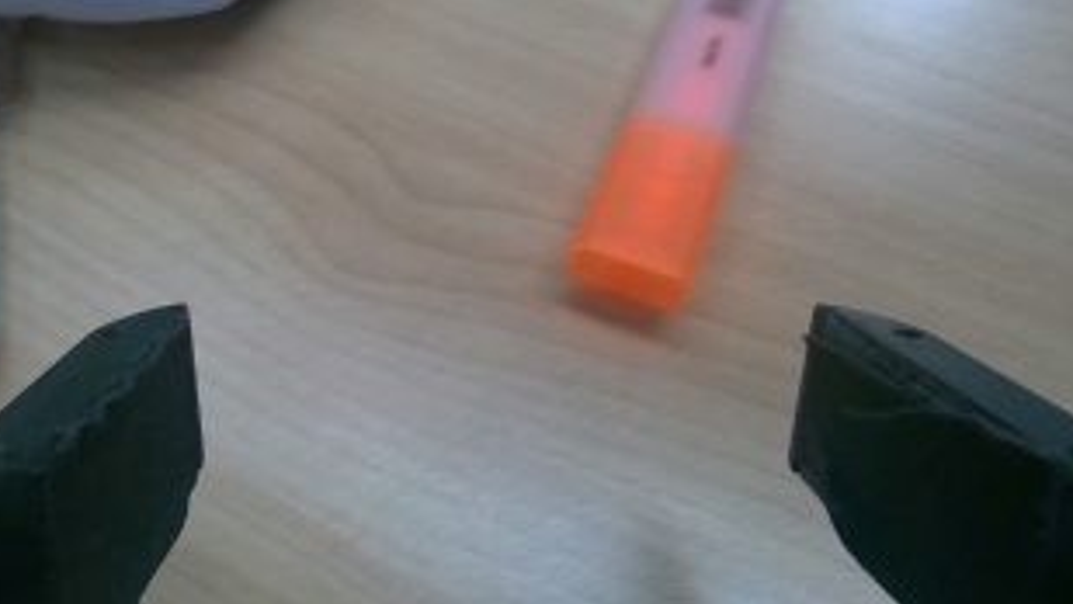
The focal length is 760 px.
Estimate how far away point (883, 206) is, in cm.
16.7
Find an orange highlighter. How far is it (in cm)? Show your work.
Pixel: (654, 210)
Opposite edges: (638, 104), (734, 136)
Apparent size = √((734 - 638)² + (136 - 104)²) = 101 px
Real size ≈ 2.1 cm
Distance = focal length × real size / apparent size = 760 × 2.1 / 101 = 15.8 cm
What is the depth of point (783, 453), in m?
0.137
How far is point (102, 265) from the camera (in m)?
0.164
